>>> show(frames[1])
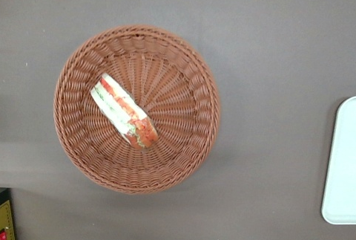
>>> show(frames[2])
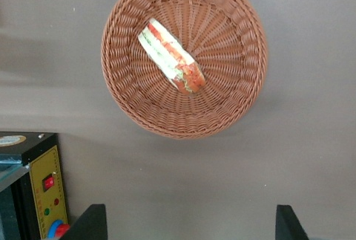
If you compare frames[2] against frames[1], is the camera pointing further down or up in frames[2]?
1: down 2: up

1: down

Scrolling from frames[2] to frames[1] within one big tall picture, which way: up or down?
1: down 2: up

2: up

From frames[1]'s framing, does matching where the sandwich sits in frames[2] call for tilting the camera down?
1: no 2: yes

2: yes

